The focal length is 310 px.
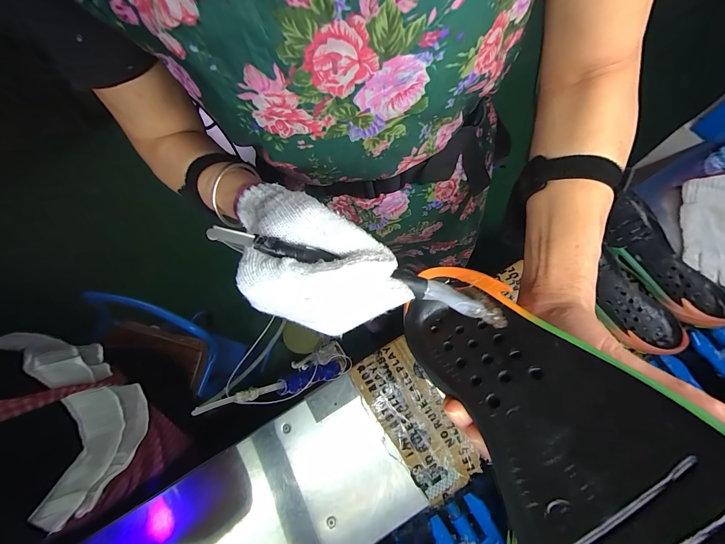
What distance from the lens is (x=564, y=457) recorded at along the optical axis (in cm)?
15.4

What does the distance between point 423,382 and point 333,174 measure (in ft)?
1.307

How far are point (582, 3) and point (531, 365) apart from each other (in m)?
0.245

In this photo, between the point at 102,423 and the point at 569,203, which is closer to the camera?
the point at 569,203

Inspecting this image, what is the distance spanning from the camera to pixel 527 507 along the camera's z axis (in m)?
0.144

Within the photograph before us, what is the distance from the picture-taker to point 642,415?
0.148 metres

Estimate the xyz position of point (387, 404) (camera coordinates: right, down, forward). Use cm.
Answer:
(4.3, 22.5, 52.0)

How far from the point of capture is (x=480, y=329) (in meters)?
0.236

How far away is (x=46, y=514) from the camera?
476 mm

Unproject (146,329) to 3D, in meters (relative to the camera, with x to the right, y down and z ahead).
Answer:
(-0.665, 0.178, 0.943)

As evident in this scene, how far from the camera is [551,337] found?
0.643ft

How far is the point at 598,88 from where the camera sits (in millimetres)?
251

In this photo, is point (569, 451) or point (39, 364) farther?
point (39, 364)

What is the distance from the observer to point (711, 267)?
539mm

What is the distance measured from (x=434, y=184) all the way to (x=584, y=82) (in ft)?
0.521

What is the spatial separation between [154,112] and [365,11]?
0.786ft

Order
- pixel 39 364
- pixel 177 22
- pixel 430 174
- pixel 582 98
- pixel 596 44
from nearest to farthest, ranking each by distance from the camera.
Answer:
1. pixel 177 22
2. pixel 596 44
3. pixel 582 98
4. pixel 430 174
5. pixel 39 364

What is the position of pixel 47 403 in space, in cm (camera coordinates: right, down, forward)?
(-48.6, 20.3, 47.3)

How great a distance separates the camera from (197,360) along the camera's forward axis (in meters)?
0.847

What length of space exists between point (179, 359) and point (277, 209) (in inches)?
31.67

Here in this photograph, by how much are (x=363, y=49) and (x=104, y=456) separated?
742 mm

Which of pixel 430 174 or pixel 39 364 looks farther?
pixel 39 364

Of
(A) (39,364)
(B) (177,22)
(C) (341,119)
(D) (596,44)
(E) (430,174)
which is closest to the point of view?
(B) (177,22)
